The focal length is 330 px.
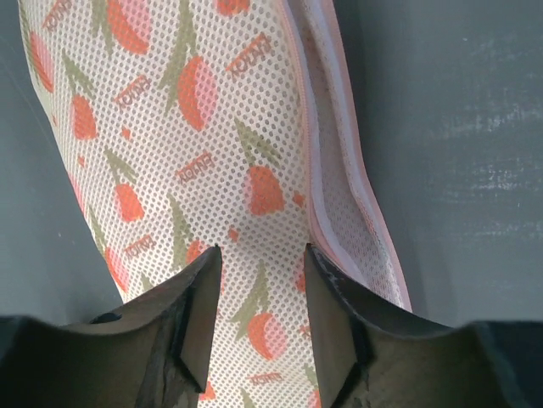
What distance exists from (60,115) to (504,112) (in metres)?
0.223

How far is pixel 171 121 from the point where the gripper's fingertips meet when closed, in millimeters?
73

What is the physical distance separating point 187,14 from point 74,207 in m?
0.205

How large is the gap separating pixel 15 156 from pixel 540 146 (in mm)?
364

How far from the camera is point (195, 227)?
16.3cm

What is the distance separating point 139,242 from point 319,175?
106 millimetres

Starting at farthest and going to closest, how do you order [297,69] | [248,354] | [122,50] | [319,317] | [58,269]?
[58,269]
[248,354]
[122,50]
[297,69]
[319,317]

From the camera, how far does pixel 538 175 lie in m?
0.152

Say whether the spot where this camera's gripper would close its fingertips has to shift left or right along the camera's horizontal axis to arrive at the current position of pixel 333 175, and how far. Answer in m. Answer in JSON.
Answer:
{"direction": "right", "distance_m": 0.031}

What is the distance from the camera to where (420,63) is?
0.154 metres

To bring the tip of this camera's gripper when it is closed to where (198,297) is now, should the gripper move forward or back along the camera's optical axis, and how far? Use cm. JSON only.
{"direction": "back", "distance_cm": 6.1}

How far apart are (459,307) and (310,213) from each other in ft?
0.375

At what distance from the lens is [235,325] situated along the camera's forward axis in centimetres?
17.4

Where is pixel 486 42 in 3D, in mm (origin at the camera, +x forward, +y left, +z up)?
(143, -94, 71)

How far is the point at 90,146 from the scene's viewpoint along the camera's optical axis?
175 millimetres

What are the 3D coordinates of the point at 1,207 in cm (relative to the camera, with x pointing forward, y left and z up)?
(31.1, 25.6, -0.1)

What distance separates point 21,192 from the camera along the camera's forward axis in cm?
29.3

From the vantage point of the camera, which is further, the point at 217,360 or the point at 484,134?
the point at 484,134

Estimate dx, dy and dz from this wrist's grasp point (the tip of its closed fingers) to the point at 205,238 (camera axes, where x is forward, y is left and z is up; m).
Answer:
(0.013, 0.028, 0.005)

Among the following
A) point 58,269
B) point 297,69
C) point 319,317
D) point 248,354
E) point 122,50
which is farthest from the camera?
point 58,269

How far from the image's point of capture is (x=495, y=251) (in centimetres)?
16.9

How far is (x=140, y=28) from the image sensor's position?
5.76 inches

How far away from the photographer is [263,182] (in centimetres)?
14.1

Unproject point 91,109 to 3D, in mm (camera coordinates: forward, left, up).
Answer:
(168, 92, 50)

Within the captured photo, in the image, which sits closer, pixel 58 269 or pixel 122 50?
pixel 122 50

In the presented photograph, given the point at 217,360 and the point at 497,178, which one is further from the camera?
the point at 497,178

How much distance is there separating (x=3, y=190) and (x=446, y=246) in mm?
364
